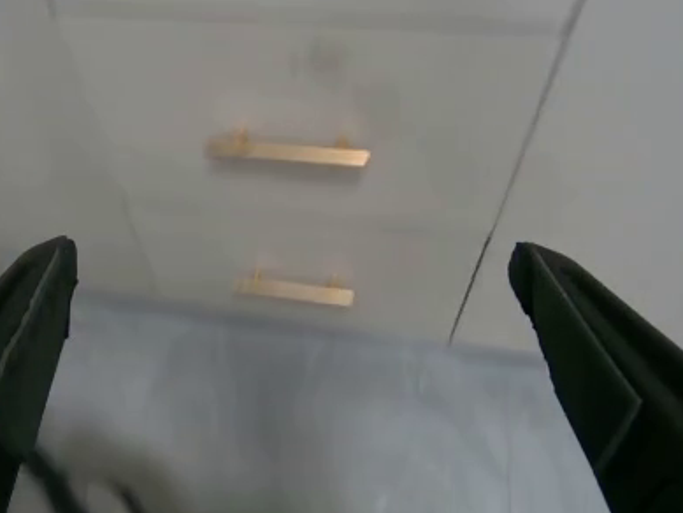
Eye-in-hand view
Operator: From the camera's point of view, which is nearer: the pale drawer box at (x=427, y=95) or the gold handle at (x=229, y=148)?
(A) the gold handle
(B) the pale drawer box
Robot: (B)
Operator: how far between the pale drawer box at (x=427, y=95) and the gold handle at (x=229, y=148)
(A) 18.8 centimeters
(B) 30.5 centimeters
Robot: (A)
